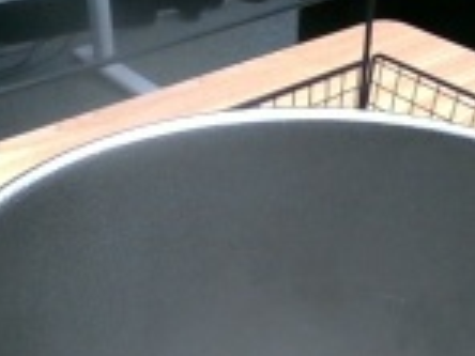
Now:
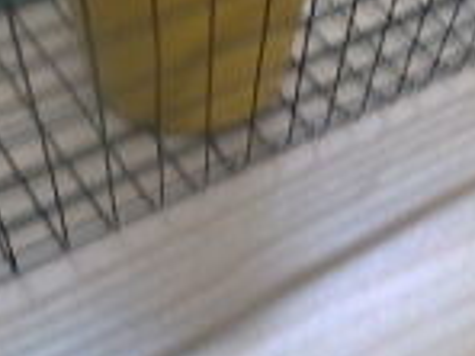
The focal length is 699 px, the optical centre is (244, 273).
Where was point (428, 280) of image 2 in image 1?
out of view
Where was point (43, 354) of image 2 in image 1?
out of view
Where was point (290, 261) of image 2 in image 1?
out of view
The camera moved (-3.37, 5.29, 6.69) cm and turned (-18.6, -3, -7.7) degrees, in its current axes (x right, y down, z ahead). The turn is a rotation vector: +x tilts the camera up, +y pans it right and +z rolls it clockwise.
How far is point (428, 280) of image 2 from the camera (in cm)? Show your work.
In image 1: out of view, so can't triangulate
Estimated depth ≈ 18.1 cm
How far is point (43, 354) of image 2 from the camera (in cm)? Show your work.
In image 1: out of view, so can't triangulate
Estimated depth ≈ 16.2 cm
